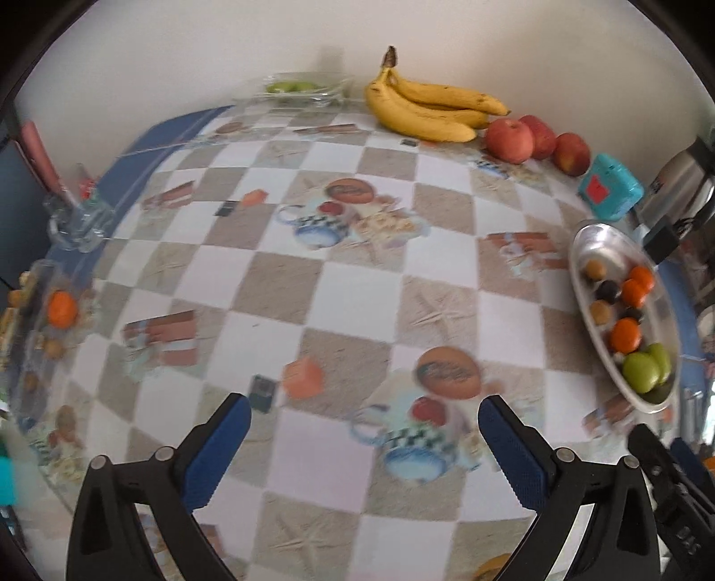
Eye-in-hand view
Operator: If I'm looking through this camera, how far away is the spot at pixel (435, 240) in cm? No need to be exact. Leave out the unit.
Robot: 24
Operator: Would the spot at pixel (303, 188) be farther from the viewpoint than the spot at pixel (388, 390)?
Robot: yes
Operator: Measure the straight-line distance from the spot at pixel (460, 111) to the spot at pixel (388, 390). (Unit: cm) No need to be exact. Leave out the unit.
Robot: 40
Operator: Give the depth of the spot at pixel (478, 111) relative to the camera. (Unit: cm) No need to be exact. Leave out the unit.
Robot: 31
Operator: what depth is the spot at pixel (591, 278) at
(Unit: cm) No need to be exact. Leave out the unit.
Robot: 23
